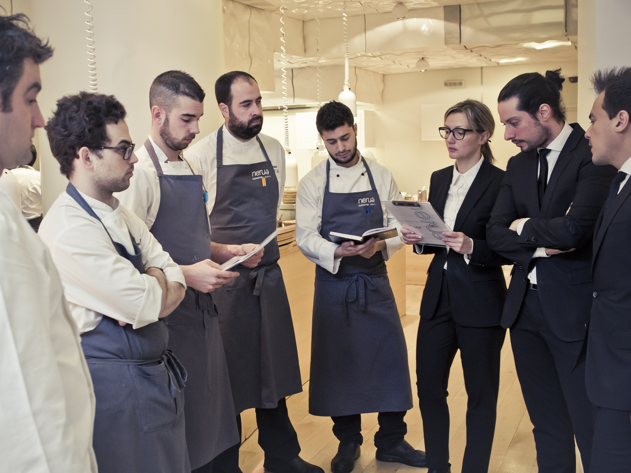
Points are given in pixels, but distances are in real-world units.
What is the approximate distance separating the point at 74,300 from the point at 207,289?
509 millimetres

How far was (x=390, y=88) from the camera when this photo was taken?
9154 millimetres

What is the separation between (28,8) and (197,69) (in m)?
0.79

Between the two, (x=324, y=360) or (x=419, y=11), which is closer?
(x=324, y=360)

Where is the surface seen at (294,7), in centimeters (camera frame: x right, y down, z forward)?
(-19, -217, 535)

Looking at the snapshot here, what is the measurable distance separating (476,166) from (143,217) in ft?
4.55

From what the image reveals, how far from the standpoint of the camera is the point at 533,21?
561cm

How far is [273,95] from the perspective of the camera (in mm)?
8091

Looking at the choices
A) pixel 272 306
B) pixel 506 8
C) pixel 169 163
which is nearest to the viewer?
pixel 169 163

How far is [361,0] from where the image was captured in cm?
531

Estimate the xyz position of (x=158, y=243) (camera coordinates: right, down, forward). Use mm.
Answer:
(-480, 21, 1725)

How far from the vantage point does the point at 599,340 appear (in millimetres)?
1616

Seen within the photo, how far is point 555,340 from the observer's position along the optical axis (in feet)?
6.39

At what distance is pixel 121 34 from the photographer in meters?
2.50

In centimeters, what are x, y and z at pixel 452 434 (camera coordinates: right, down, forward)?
(74, 107, 303)

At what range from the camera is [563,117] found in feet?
6.70

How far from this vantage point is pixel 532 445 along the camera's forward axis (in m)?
2.89

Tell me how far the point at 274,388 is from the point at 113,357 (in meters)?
1.18

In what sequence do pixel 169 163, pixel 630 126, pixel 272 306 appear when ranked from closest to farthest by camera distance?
pixel 630 126 → pixel 169 163 → pixel 272 306

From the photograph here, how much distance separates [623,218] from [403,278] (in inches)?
164

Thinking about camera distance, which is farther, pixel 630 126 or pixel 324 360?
pixel 324 360

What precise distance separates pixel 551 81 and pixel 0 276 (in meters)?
1.91

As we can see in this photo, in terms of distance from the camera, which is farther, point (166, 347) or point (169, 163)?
point (169, 163)
